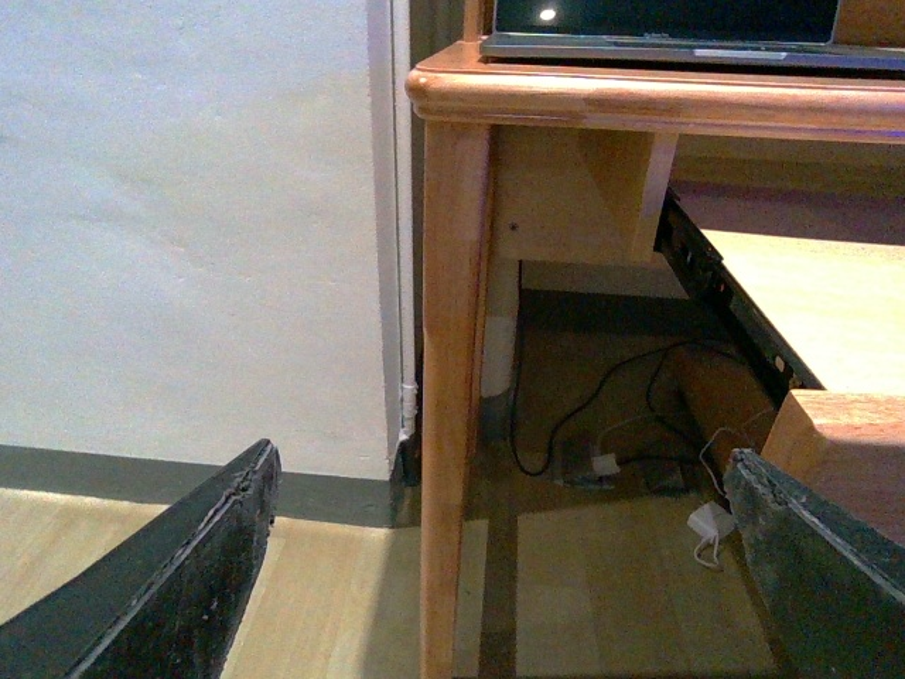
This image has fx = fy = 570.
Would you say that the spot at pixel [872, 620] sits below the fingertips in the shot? yes
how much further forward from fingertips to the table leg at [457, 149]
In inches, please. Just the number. 10.8
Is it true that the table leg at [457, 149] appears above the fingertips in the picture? yes
